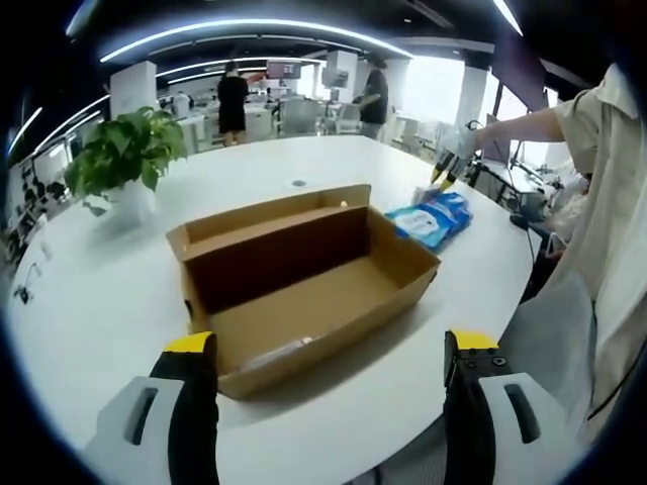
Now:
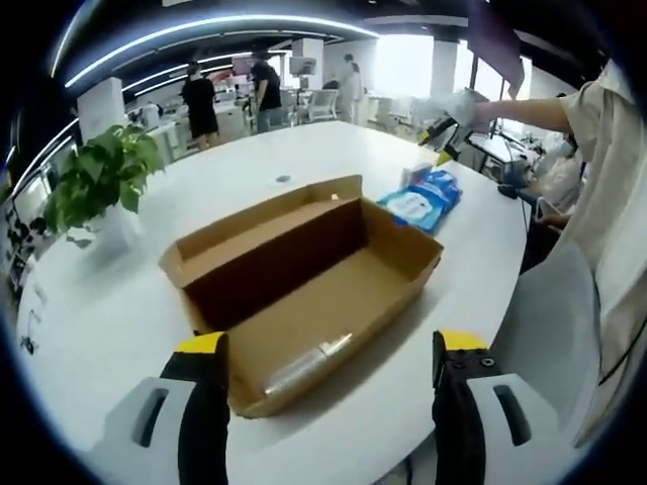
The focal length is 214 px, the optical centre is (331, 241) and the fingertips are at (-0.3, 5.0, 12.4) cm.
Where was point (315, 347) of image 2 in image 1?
[298, 339]
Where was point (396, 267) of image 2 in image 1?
[394, 279]
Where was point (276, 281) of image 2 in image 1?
[274, 273]
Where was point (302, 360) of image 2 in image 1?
[283, 348]
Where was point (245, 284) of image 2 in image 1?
[243, 270]
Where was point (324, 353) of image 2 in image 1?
[303, 343]
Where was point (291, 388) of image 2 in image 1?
[261, 370]
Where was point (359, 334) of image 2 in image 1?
[338, 330]
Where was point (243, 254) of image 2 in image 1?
[245, 240]
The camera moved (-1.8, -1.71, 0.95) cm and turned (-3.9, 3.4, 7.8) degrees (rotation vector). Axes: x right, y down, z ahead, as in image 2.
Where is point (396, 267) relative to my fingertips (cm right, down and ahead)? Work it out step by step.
Same point in image 1: (394, 279)
Lens distortion: small
Corrected for the turn = (394, 279) rotated by (3.9, -3.4, -7.8) degrees = (383, 256)
Shift in x = 383 - 396 = -13 px
Pixels from centre = 383 - 331 = 52 px
Depth = (focal length · move right - pixels from centre · move ahead) / shift = (214 · (-1.8) - 52 · 0.95) / (-13) = (-385.2 - 49.4) / (-13) = -434.6 / (-13) = 33.4 cm
Right of the camera ≈ 10.6 cm
Down from the camera ≈ 4.3 cm
From the fingertips = (right, down, depth) - fingertips = (10.6, 4.3, 33.4) - (-0.3, 5.0, 12.4) = (10.9, -0.7, 21.0) cm
Between the fingers? no
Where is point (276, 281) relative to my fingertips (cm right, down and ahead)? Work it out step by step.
Same point in image 1: (274, 273)
Lens distortion: small
Corrected for the turn = (274, 273) rotated by (3.9, -3.4, -7.8) degrees = (265, 267)
Shift in y = 267 - 281 = -14 px
Pixels from centre = 267 - 241 = 26 px
Depth = (focal length · move down - pixels from centre · move ahead) / shift = (214 · (-1.71) - 26 · 0.95) / (-14) = (-365.94 - 24.7) / (-14) = -390.64 / (-14) = 27.9 cm
Right of the camera ≈ -7.4 cm
Down from the camera ≈ 5.5 cm
From the fingertips = (right, down, depth) - fingertips = (-7.4, 5.5, 27.9) - (-0.3, 5.0, 12.4) = (-7.1, 0.5, 15.5) cm
Between the fingers? no
